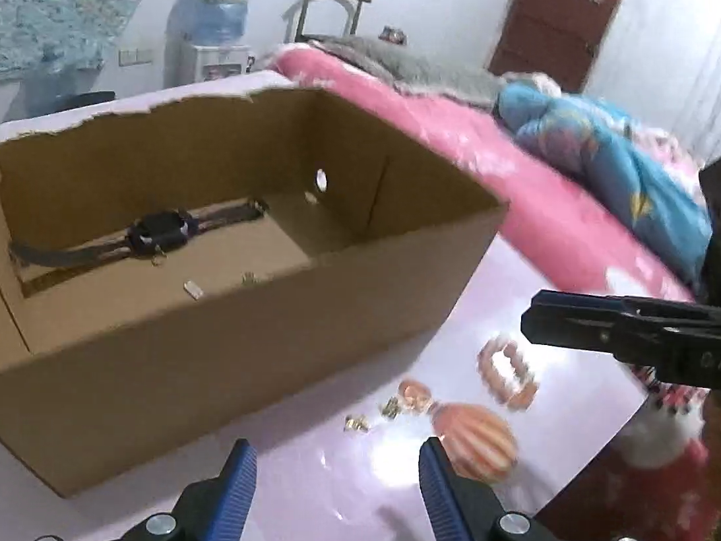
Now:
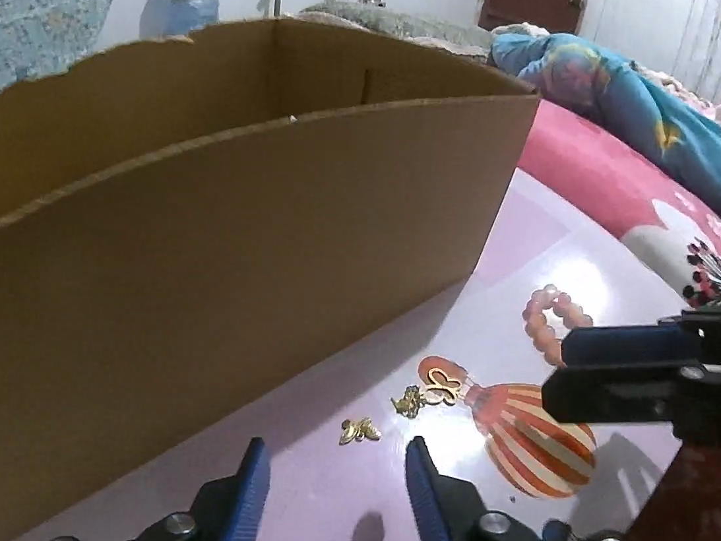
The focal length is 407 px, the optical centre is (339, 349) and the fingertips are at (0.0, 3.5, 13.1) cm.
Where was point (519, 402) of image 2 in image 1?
[466, 416]
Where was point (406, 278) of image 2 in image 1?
[393, 326]
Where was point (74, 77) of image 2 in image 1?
[152, 118]
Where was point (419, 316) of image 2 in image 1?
[401, 350]
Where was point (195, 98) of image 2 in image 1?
[244, 150]
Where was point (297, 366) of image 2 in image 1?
[317, 378]
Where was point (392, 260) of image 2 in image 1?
[390, 317]
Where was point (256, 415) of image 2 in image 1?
[277, 412]
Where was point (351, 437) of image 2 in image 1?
[350, 427]
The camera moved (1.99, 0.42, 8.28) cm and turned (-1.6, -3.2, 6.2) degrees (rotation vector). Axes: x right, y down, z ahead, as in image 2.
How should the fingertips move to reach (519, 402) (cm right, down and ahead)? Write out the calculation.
Match in image 1: (466, 416)
Lens distortion: too large to triangulate
Depth by eye ≈ 17.3 cm
Right of the camera ≈ 8.3 cm
Down from the camera ≈ 2.5 cm
From the fingertips = (right, down, depth) − fingertips = (8.3, 2.5, 17.3) − (0.0, 3.5, 13.1) = (8.3, -1.0, 4.2) cm
Between the fingers? no
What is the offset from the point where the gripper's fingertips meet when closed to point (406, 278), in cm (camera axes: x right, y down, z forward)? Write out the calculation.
Match in image 1: (393, 326)
Lens distortion: too large to triangulate
Depth by eye ≈ 17.3 cm
Right of the camera = (x − centre x) × depth / focal length = (406 − 339) × 17.3 / 407 = 2.8 cm
Down from the camera = (y − centre y) × depth / focal length = (278 − 349) × 17.3 / 407 = -3.0 cm
From the fingertips = (right, down, depth) − fingertips = (2.8, -3.0, 17.3) − (0.0, 3.5, 13.1) = (2.8, -6.5, 4.2) cm
Between the fingers? no
